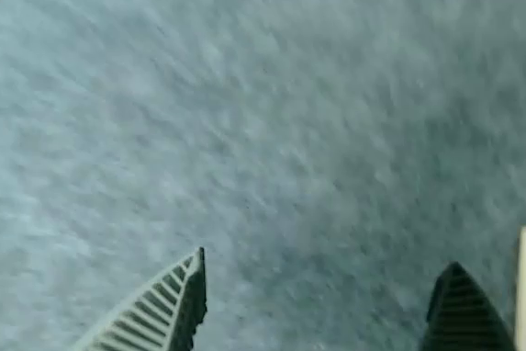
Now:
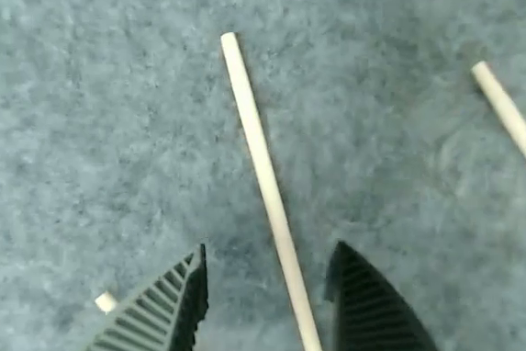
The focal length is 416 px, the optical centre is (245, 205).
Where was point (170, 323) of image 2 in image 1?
on the gripper
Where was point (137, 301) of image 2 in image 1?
on the gripper
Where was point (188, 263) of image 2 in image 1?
on the gripper
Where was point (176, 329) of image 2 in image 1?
on the gripper
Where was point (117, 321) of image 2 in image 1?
on the gripper
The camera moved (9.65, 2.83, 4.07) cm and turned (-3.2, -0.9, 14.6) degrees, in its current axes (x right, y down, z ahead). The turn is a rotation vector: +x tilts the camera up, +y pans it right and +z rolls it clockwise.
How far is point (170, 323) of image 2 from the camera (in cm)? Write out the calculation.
Match in image 1: it moves with the camera, so can't triangulate
Depth by eye ≈ 9.2 cm
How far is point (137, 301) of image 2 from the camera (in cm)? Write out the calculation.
Match in image 1: it moves with the camera, so can't triangulate
Depth by eye ≈ 9.7 cm
